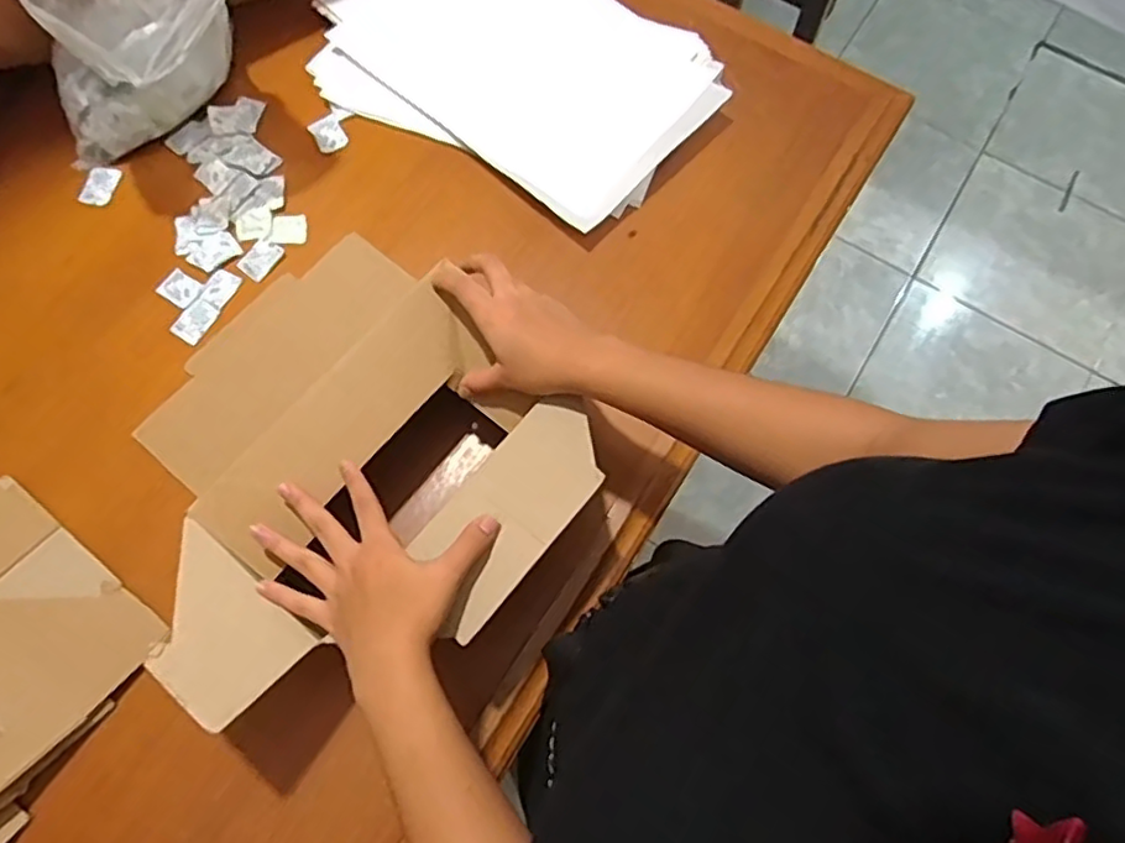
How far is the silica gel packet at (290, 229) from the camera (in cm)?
68.4
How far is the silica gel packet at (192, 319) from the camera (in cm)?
65.0
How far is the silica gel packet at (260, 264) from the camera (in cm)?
67.1
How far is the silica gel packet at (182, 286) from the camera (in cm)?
66.1
